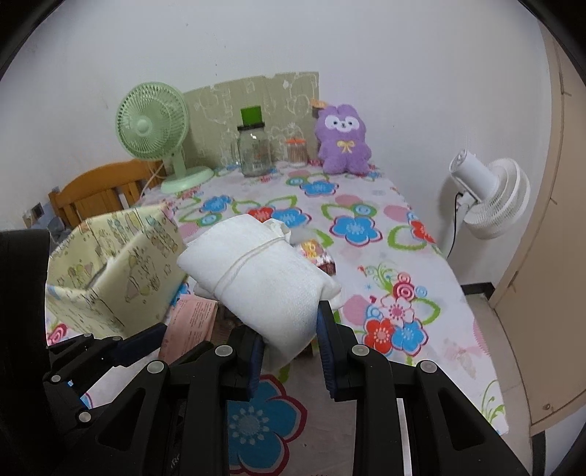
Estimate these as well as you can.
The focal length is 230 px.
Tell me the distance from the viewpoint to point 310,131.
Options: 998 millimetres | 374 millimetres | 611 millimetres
611 millimetres
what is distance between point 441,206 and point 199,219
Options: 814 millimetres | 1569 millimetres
814 millimetres
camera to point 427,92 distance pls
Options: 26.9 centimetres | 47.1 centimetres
47.1 centimetres
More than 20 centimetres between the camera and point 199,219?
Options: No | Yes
Yes
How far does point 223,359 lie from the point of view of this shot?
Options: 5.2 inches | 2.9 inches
2.9 inches
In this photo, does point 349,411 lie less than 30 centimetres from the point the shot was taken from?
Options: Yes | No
Yes
